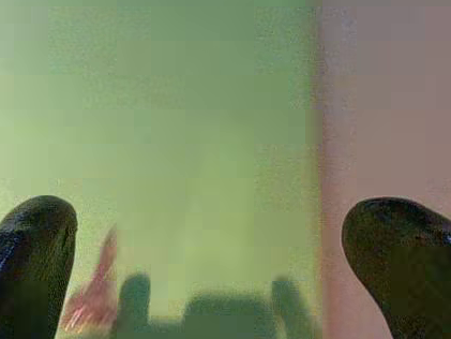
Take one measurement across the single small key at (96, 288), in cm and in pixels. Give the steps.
True span ≈ 5.6 cm
Edge pixels: (85, 329), (114, 227)
Span in the image = sqrt((114 - 85)^2 + (329 - 227)^2) = 106 px
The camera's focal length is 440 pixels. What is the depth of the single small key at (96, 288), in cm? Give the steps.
Distance = focal length * true span / span in the image = 440 * 5.6 / 106 = 23.2 cm
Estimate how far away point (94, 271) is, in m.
0.23
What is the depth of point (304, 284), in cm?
25.3
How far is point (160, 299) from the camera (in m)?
0.23
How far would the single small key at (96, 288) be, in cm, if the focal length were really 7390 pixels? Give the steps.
Distance = focal length * true span / span in the image = 7390 * 5.6 / 106 = 390.4 cm
